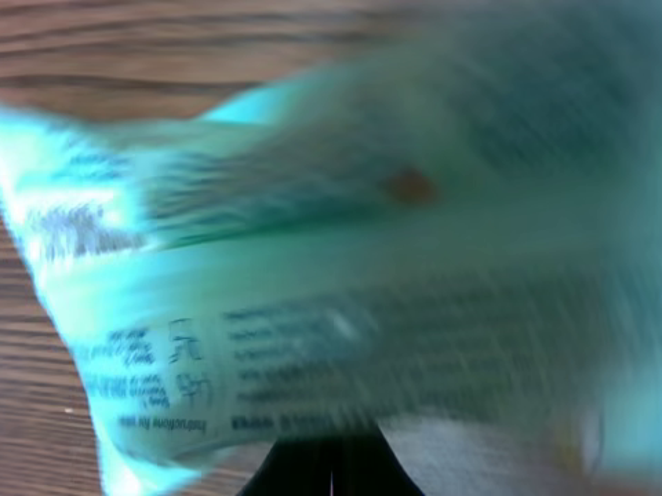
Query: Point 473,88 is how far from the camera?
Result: 80 mm
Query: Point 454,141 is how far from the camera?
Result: 83 mm
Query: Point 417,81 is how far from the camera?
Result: 82 mm
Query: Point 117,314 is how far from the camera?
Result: 106 mm
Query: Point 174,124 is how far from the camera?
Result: 92 mm
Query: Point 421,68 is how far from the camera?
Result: 81 mm
